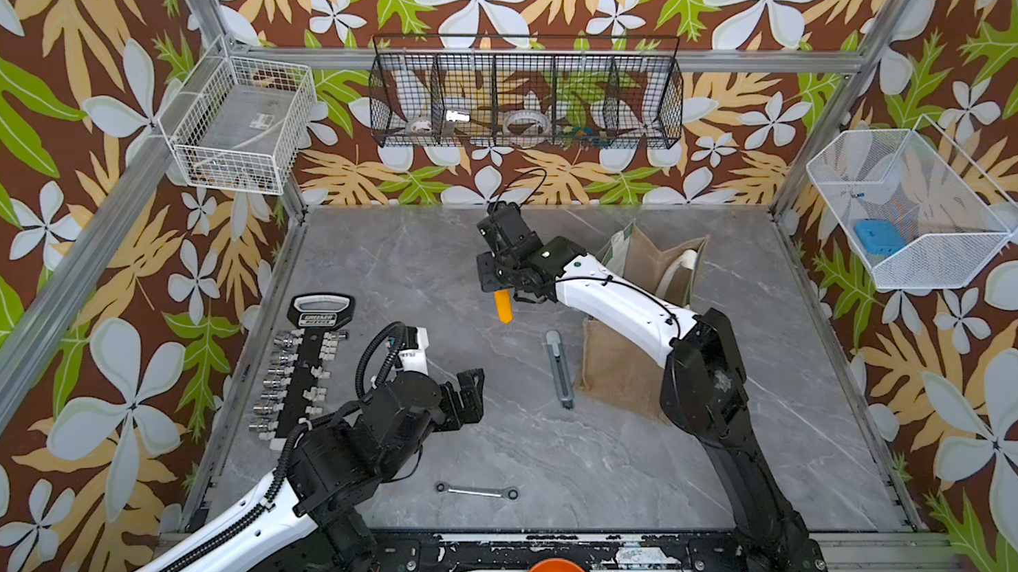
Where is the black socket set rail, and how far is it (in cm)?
(291, 383), 93.3 cm
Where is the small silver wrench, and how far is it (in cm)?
(509, 493), 82.1 cm
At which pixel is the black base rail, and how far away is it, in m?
(445, 561), 0.762 m
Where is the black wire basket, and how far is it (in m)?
(565, 92), 0.982 m
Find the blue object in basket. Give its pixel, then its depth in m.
(877, 236), 0.824 m
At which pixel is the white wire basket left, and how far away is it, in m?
(236, 123), 0.861 m
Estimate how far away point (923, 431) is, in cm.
82.6
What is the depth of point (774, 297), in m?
1.071
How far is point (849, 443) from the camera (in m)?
0.879
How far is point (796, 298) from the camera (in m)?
1.079
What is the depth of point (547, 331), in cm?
100.1
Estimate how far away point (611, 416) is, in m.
0.903
